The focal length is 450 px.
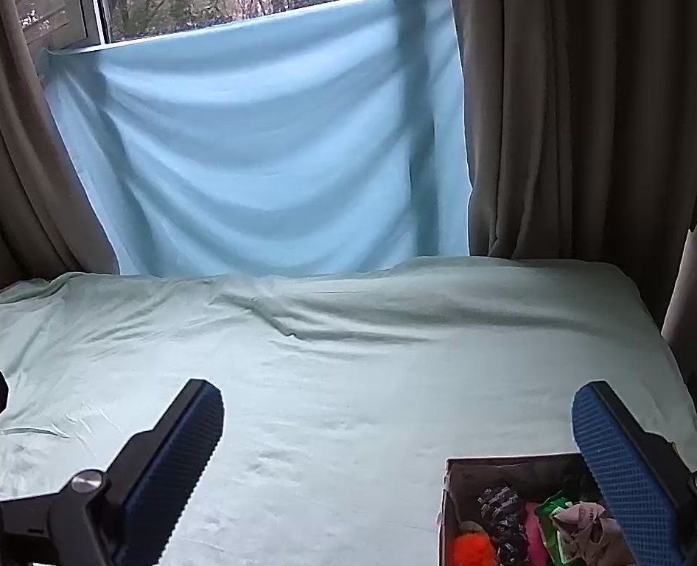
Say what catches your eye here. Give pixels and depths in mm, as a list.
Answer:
- orange pom-pom [472,555]: 446 mm
- dark patterned soft toy [504,521]: 462 mm
- crumpled beige cloth [592,531]: 400 mm

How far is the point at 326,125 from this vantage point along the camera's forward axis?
3.540 feet

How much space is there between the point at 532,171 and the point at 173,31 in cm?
97.1

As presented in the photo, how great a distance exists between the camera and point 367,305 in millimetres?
908

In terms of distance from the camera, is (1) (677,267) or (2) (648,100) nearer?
(2) (648,100)

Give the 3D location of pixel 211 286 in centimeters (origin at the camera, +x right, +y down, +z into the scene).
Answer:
(-34.3, 1.0, 109.2)

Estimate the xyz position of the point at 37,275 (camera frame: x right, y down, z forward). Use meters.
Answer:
(-1.085, -0.010, 1.296)

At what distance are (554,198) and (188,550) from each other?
954mm

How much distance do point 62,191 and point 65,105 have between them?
26.8cm

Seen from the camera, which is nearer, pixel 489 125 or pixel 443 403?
pixel 443 403

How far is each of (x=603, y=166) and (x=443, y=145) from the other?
1.314ft

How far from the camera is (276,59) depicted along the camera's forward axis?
0.994 meters

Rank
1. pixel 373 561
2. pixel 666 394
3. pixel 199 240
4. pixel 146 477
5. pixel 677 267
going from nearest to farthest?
pixel 146 477 → pixel 373 561 → pixel 666 394 → pixel 677 267 → pixel 199 240

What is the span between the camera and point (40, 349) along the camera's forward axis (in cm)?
98.9

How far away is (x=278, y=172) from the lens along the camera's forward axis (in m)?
1.172

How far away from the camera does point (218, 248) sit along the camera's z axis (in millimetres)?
1344

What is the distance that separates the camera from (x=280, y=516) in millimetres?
608

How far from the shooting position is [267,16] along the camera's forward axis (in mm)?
947
